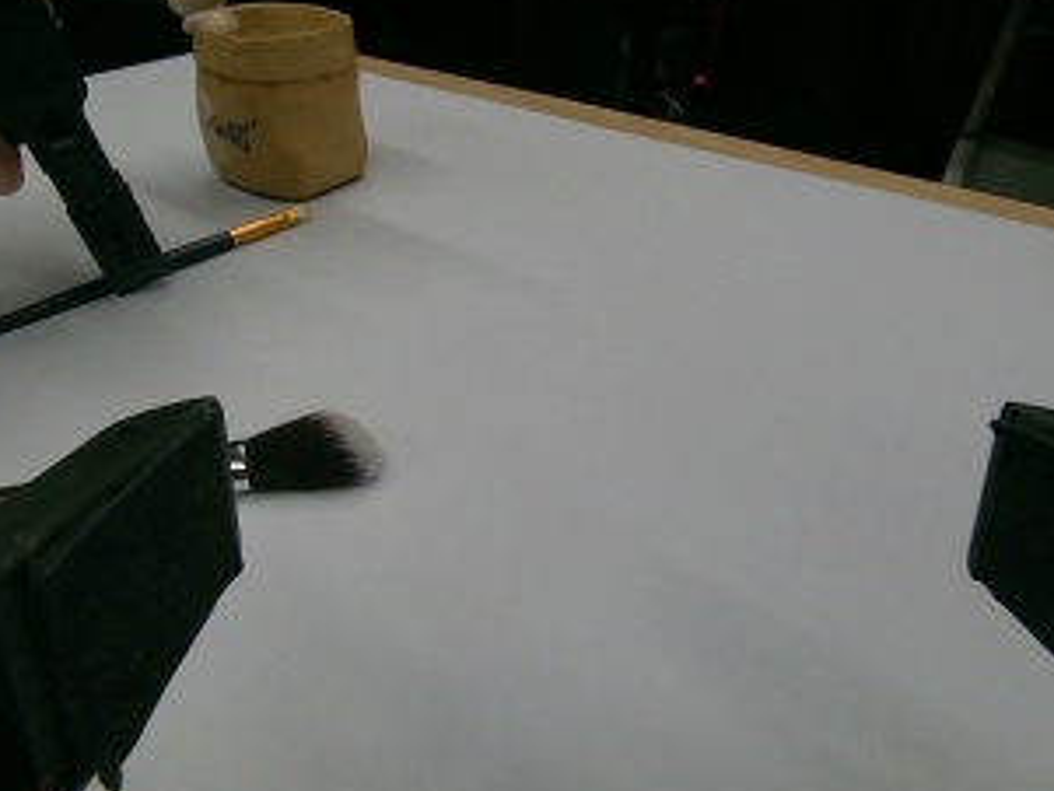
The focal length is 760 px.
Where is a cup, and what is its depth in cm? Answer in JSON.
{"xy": [281, 96], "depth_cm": 34.8}
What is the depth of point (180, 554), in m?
0.075
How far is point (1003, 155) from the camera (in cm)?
143.0
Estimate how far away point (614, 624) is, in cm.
17.9
